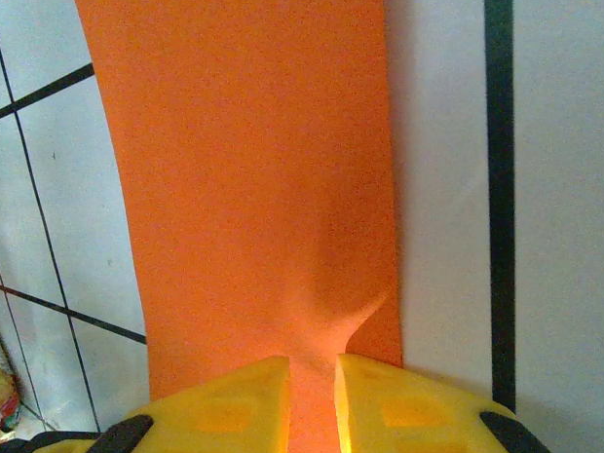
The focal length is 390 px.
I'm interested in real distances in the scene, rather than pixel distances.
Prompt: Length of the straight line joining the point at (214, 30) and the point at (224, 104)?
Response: 17 millimetres.

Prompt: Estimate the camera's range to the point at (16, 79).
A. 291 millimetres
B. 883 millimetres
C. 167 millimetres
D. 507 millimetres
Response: C. 167 millimetres

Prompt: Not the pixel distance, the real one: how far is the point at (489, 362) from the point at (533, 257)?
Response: 22 millimetres.

